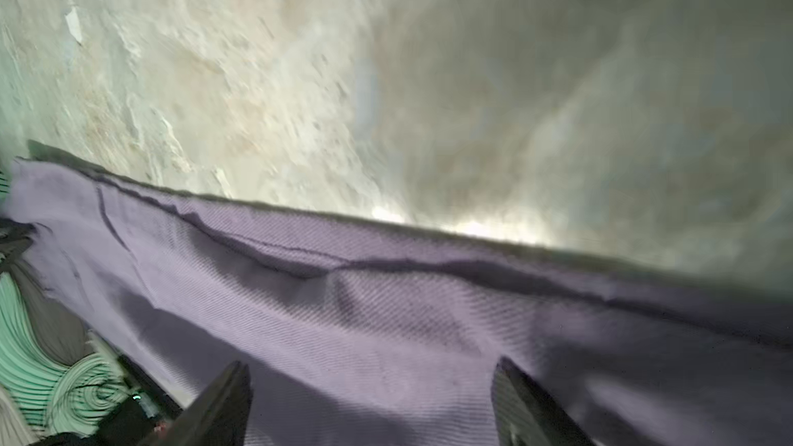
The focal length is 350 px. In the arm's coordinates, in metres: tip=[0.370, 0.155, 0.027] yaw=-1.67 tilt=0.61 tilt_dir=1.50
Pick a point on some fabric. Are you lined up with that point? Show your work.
Fabric: at (370, 320)
Spot straight below the gripper: (394, 333)
Offset right in the image ≈ -0.009 m
Offset up in the image ≈ 0.000 m
Image right, in the arm's axes = (cos(yaw), sin(yaw)) = (cos(-1.67), sin(-1.67)) = (-0.099, -0.995)
Image up, in the arm's axes = (-sin(yaw), cos(yaw)) = (0.995, -0.099)
Move = offset right × image right + offset up × image up = -0.009 × (-0.099, -0.995) + 0.000 × (0.995, -0.099) = (0.001, 0.009) m
New position = tip + move = (0.370, 0.155) + (0.001, 0.009) = (0.371, 0.164) m
Length of the move = √(0.001² + 0.009²) = 0.009 m
Lined up (within 0.02 m)? 0.009 < 0.02, so yes
